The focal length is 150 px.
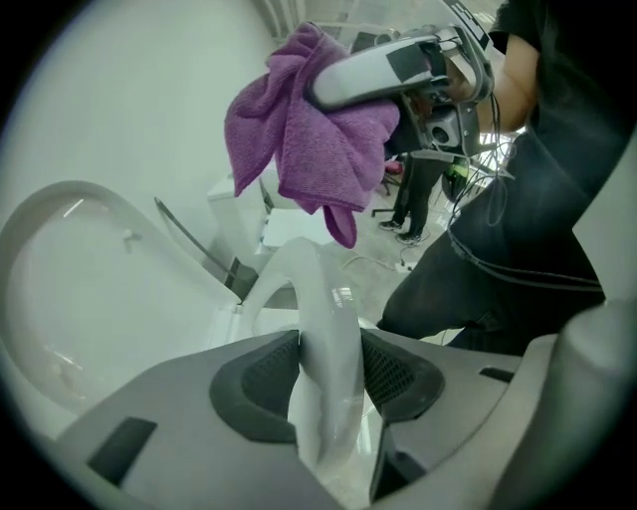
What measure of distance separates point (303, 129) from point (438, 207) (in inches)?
112.66

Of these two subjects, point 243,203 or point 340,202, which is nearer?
point 340,202

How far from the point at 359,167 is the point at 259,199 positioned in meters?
0.90

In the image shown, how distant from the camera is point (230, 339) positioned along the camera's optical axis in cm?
39.3

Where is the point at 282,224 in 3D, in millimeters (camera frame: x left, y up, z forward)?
(242, 175, 847)

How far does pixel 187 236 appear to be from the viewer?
586mm

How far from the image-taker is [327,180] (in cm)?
8.1

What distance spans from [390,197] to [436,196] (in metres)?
0.82

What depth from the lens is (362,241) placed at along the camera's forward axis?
4.722ft

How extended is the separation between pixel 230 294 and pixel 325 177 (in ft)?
1.66

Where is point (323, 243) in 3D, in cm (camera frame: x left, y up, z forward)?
(0.0, 5.7, 76.2)

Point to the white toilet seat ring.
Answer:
(324, 320)

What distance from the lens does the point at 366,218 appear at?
5.584ft

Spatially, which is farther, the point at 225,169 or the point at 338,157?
the point at 225,169

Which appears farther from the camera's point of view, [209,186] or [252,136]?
[209,186]

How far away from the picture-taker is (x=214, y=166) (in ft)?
2.57

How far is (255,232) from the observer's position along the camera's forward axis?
757mm

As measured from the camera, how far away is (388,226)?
1.63 metres
